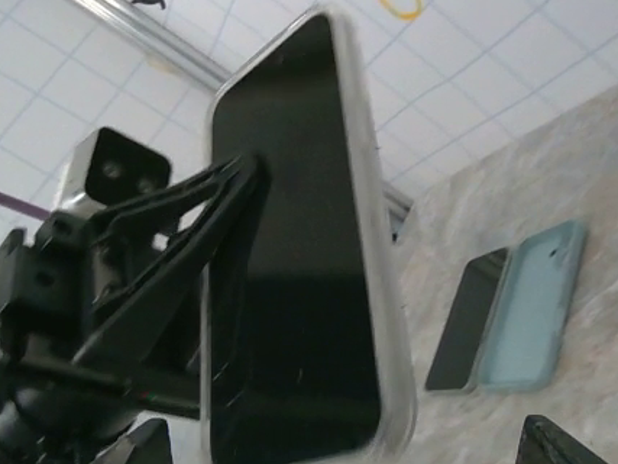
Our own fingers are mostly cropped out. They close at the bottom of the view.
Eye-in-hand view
left or right of the jaws: the light blue case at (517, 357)
Answer: right
Is the phone at (307, 386) within 1 centimeter of the gripper's line of approach?
Answer: No.
Estimate how much forward motion is left before the fingertips come level with the phone at (307, 386). In cm, please. Digits only.
Answer: 4.6
